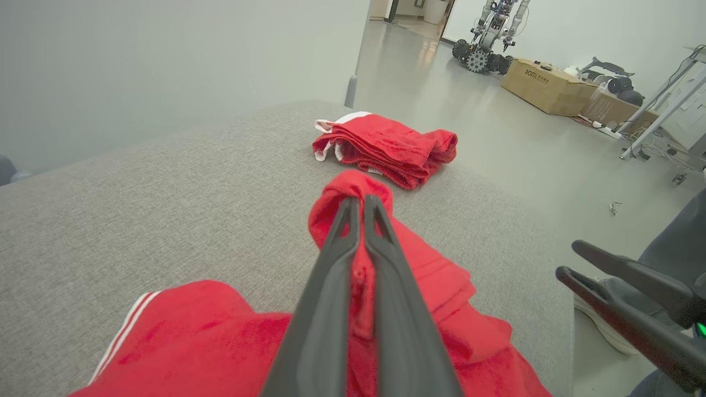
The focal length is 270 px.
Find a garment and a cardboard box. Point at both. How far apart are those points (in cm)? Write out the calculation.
Garment: pixel (373, 142), depth ≈ 29.8 cm
Cardboard box: pixel (550, 89), depth ≈ 205.5 cm
Offset in the image plane ≈ 170.6 cm
Depth offset = 205.5 − 29.8 = 175.7 cm
Distance = √(offset in the image plane² + depth offset²) = √(170.6² + 175.7²) = 244.9 cm
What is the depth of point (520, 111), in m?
2.048
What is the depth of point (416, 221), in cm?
28.7
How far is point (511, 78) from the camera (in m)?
2.269
